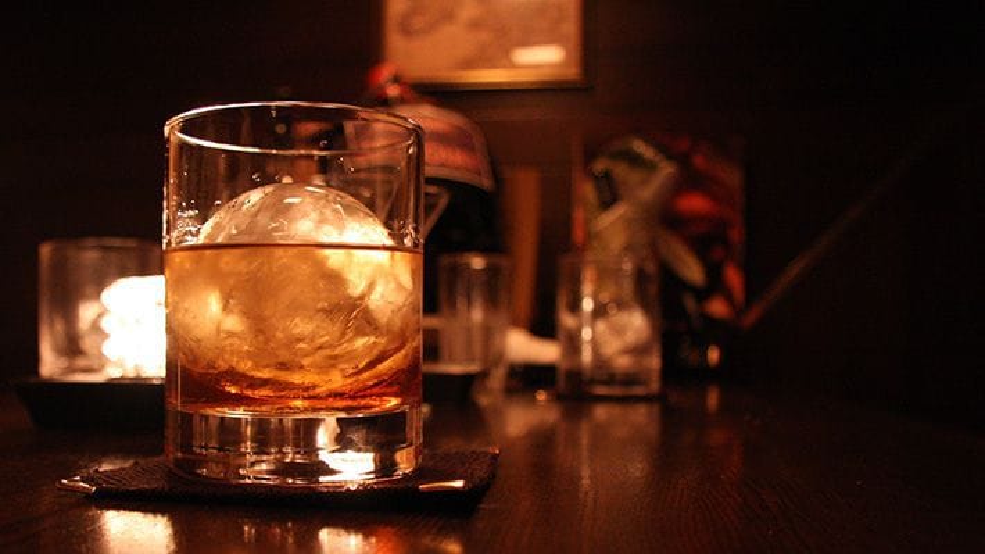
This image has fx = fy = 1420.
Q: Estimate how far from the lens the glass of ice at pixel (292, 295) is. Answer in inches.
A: 16.6
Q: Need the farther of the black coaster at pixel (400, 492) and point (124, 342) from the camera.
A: point (124, 342)
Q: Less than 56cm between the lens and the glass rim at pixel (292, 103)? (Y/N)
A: Y
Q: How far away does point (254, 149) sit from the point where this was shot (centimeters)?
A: 44.2
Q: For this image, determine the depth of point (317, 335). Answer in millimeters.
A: 421
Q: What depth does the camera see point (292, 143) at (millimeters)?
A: 445
